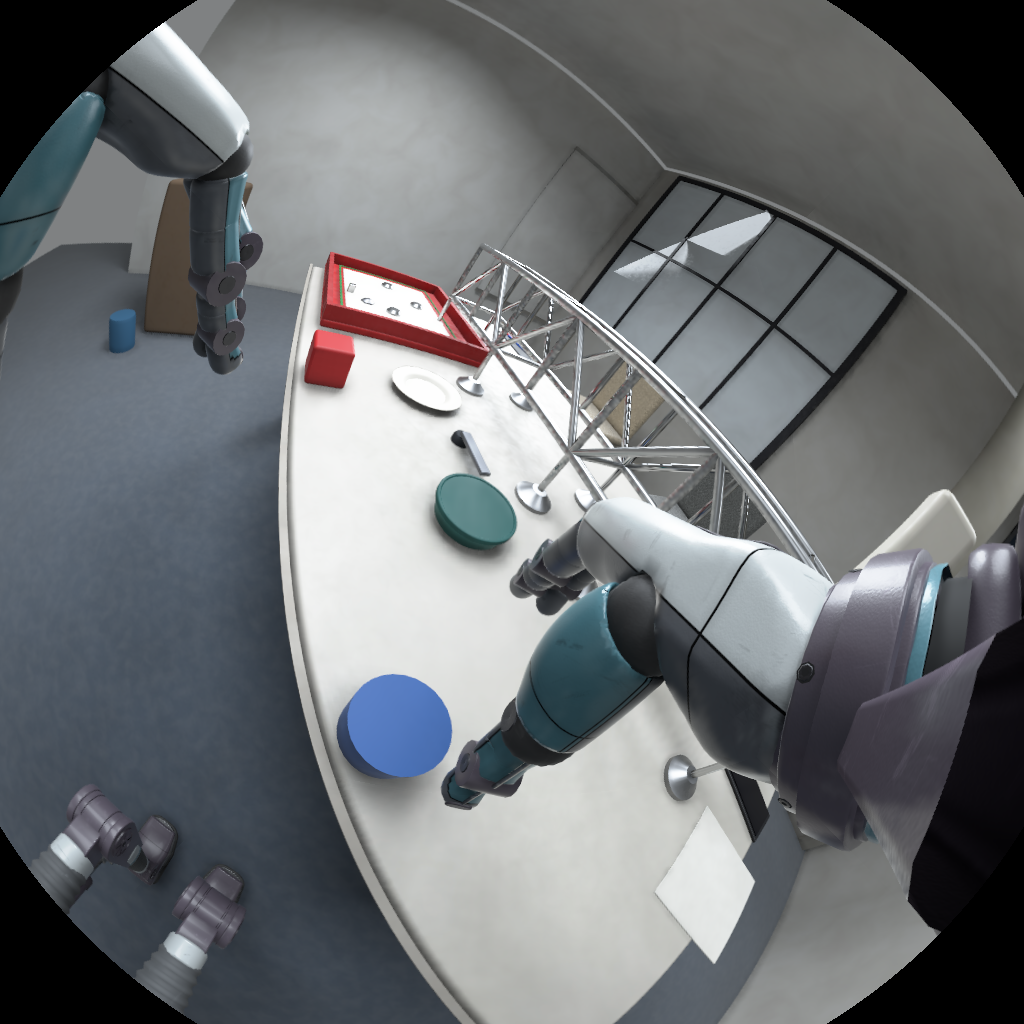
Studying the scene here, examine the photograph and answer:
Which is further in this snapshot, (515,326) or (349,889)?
(515,326)

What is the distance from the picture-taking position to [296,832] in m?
0.561

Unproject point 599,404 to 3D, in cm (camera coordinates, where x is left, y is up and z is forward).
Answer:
(-63.8, 78.3, 251.0)

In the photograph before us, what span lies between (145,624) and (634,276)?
4.093m

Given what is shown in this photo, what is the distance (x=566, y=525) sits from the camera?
797 mm

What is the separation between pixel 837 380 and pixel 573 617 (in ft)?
9.054

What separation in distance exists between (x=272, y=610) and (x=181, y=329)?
1.899 meters

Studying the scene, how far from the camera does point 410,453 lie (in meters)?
0.665

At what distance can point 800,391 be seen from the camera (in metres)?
1.829

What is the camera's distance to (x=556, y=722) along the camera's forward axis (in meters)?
0.096

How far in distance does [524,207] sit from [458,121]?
1090mm

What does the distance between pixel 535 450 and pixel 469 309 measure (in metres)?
3.098

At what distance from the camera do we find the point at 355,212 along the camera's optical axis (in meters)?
2.073

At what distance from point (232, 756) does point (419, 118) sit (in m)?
3.870

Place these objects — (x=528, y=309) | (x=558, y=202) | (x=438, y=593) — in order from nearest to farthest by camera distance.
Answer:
(x=438, y=593)
(x=558, y=202)
(x=528, y=309)

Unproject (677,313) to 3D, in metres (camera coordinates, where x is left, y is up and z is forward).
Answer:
(-1.407, 1.687, 2.539)

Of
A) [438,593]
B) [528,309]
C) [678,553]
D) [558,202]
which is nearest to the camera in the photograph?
[678,553]

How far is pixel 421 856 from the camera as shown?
0.797 ft

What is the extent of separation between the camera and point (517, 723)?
0.353ft

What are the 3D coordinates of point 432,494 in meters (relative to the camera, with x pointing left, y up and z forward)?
(0.140, 0.031, 0.625)

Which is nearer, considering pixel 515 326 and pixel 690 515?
pixel 690 515

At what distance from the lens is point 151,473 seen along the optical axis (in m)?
0.900

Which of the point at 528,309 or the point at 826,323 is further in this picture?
the point at 528,309
